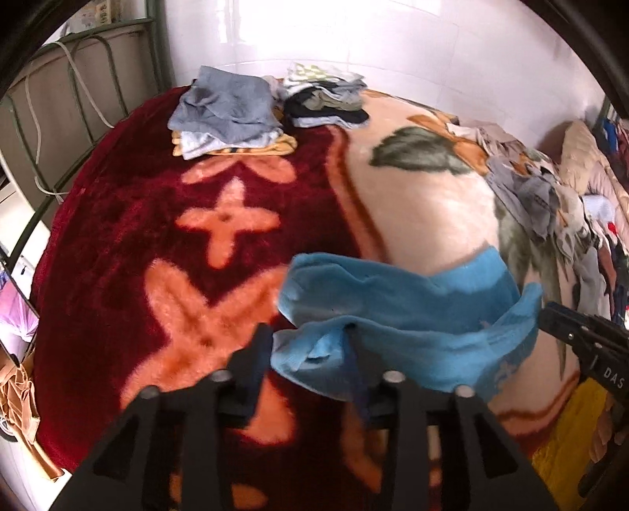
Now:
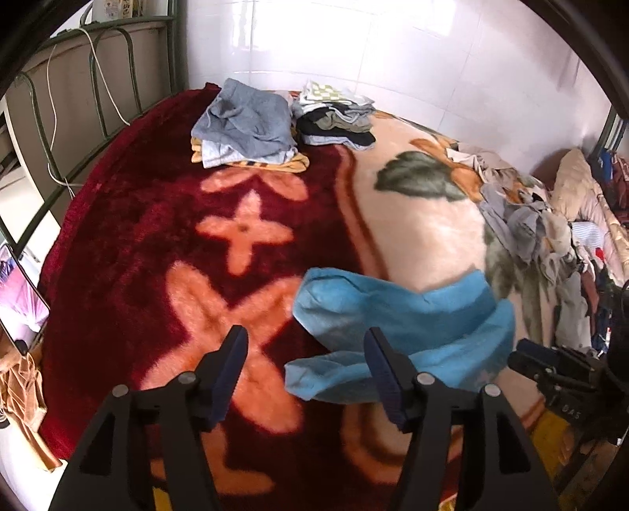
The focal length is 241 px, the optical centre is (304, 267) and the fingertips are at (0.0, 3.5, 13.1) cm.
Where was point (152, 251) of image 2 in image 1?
[130, 250]
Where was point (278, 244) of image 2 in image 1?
[262, 231]
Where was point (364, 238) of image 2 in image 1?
[359, 218]
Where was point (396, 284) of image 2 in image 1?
[398, 267]
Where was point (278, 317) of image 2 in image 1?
[263, 312]
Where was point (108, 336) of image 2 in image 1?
[89, 342]
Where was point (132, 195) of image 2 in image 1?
[113, 195]
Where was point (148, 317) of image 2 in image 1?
[126, 320]
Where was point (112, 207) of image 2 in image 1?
[94, 209]
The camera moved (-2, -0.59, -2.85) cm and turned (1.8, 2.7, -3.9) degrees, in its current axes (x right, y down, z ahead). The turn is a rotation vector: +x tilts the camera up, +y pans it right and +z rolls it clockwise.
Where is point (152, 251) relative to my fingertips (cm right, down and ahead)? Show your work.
In image 1: (130, 250)
Lens distortion: too large to triangulate
Depth ≈ 20.7 cm
Right of the camera ≈ -15.3 cm
Down from the camera ≈ -1.6 cm
From the fingertips = (right, down, depth) − fingertips = (-15.3, -1.6, 20.7) − (0.0, 3.5, 13.1) = (-15.3, -5.1, 7.6) cm
If I closed now, would that point be between the fingertips? no
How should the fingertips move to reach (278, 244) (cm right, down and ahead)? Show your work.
In image 1: (262, 231)
Lens distortion: small
Corrected for the turn = (262, 231) rotated by (-1.8, -2.7, 3.9) degrees = (253, 235)
Parallax in x = 253 − 278 = -25 px
Pixels from centre = 253 − 304 = -51 px
Depth = (focal length × move right − pixels from centre × move ahead) / parallax = (241 × (-2) − (-51) × (-2.85)) / (-25) = (-482 − 145.35) / (-25) = -627.35 / (-25) = 25.1 cm
Right of the camera = (x − centre x) × depth / focal length = (278 − 304) × 25.1 / 241 = -2.7 cm
Down from the camera = (y − centre y) × depth / focal length = (244 − 267) × 25.1 / 241 = -2.4 cm
From the fingertips = (right, down, depth) − fingertips = (-2.7, -2.4, 25.1) − (0.0, 3.5, 13.1) = (-2.7, -5.9, 12.0) cm
If I closed now, would that point be between the fingertips? no
